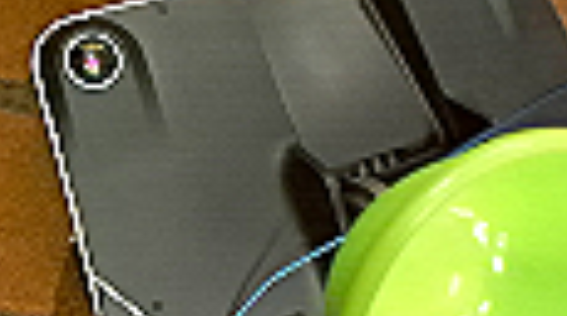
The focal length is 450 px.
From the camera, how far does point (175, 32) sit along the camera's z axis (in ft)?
1.443

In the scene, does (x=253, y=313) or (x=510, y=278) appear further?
(x=253, y=313)

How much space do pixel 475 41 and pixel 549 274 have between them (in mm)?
484

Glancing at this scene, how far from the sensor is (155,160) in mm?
406

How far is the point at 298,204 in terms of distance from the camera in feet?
1.421

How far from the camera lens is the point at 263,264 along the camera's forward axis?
412 mm

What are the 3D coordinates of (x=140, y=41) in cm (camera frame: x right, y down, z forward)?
(-14.0, -11.4, 42.5)

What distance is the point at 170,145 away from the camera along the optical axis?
413mm

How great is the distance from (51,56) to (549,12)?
2.032 feet

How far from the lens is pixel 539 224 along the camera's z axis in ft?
0.471

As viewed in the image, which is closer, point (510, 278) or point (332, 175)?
point (510, 278)

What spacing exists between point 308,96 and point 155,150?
0.598 feet

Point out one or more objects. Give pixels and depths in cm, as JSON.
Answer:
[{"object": "lime-green bowl", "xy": [500, 259], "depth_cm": 15.3}]

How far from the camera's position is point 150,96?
16.42 inches

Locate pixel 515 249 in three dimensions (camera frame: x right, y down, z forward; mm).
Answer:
(73, 29, 151)

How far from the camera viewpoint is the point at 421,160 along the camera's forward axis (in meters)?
0.530

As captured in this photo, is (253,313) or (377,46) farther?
(377,46)

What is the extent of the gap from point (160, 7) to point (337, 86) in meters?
0.215
